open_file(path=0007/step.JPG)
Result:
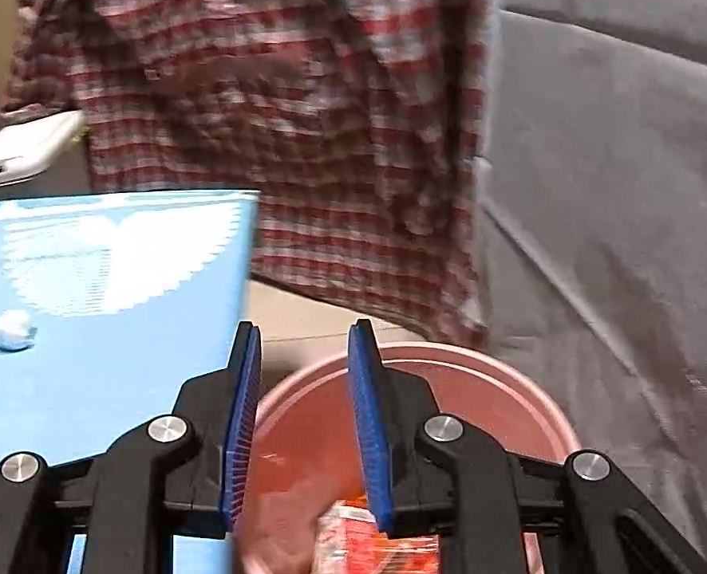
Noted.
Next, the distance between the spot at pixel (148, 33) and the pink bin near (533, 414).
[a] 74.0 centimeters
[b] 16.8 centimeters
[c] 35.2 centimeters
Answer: a
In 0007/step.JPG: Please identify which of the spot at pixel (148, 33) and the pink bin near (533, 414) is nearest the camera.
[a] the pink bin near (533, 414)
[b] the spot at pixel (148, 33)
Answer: a
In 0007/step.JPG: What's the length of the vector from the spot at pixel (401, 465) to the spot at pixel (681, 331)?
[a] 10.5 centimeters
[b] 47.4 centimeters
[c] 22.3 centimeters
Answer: c
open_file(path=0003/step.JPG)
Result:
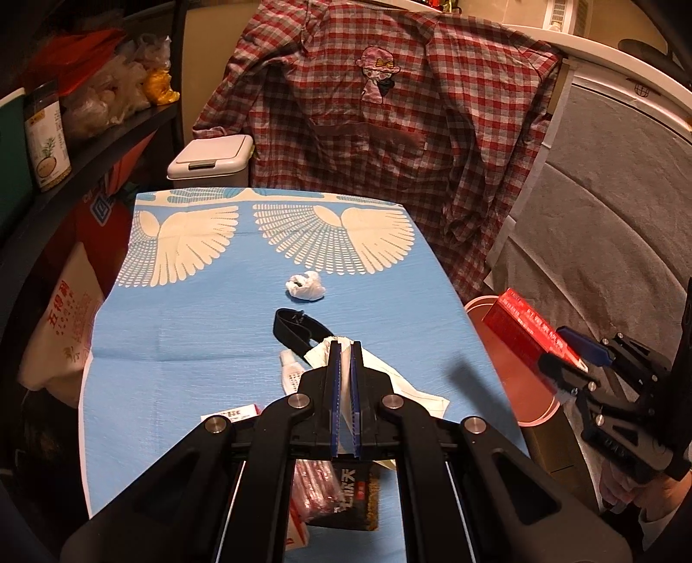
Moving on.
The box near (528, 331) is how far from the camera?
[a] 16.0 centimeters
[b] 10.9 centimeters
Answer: a
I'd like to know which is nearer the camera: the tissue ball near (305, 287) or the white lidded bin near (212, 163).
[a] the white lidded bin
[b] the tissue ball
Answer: b
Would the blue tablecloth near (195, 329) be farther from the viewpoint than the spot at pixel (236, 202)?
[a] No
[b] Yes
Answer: a
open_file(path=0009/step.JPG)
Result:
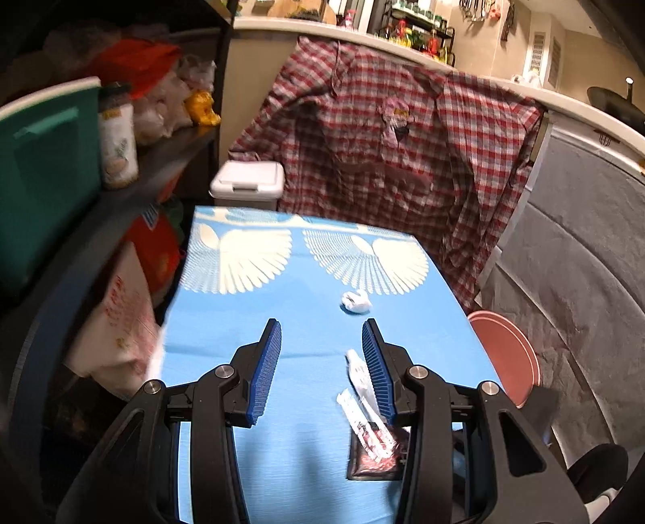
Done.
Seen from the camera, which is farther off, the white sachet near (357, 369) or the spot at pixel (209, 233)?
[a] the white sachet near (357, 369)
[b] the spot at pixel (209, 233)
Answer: b
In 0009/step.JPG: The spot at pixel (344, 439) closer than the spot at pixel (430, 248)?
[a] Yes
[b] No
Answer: a
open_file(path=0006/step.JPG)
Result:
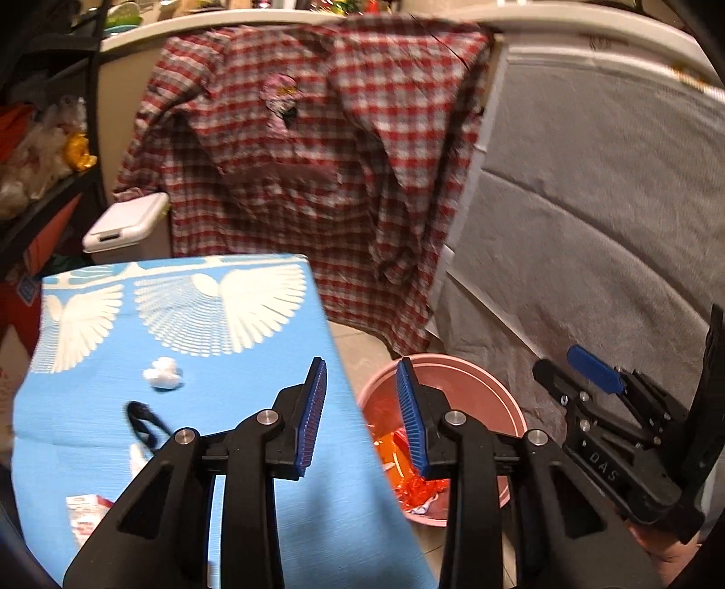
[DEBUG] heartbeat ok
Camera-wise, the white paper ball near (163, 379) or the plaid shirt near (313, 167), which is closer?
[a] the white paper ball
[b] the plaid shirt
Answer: a
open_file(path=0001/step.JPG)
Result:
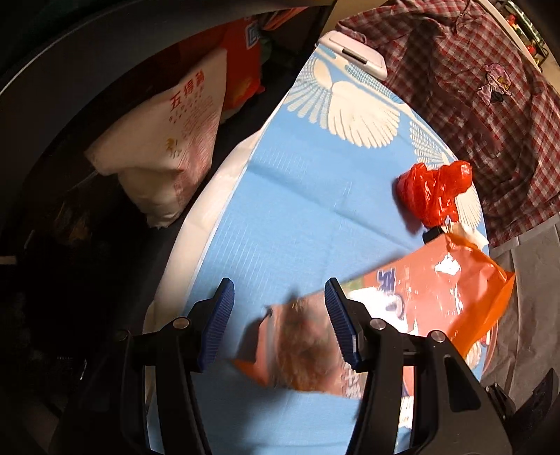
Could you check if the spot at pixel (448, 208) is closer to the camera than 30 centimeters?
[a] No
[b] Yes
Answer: b
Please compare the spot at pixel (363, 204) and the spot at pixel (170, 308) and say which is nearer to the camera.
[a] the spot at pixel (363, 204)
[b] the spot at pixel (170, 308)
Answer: b
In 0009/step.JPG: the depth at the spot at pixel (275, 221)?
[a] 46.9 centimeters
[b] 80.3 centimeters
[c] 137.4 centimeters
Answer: a
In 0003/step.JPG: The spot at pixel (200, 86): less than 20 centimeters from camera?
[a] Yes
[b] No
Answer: b
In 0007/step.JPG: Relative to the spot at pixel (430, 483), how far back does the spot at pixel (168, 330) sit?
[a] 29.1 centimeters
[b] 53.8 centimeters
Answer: a
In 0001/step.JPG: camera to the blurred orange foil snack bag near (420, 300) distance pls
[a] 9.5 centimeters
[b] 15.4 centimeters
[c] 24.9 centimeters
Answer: b
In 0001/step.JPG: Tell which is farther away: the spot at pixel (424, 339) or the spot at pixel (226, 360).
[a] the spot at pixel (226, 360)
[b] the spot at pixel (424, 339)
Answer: a
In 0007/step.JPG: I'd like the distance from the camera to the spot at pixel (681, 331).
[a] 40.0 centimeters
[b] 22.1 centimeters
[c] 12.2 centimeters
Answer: b
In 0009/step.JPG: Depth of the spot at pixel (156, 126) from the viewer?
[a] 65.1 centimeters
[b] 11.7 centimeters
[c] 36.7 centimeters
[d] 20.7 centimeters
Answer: c
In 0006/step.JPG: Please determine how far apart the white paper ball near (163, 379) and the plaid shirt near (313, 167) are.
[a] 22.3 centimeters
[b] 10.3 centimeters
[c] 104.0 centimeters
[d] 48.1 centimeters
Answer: d
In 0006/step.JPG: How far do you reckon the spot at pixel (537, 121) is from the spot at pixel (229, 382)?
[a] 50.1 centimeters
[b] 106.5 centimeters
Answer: a
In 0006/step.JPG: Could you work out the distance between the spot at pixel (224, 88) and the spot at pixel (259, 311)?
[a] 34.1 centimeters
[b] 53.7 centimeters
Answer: b
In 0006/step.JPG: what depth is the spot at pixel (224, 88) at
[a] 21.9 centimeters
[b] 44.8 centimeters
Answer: b
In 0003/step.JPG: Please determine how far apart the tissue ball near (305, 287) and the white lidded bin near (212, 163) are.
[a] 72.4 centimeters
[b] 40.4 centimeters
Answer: b
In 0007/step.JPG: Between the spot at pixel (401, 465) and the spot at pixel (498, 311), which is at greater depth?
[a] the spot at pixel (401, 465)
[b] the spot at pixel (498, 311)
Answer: b
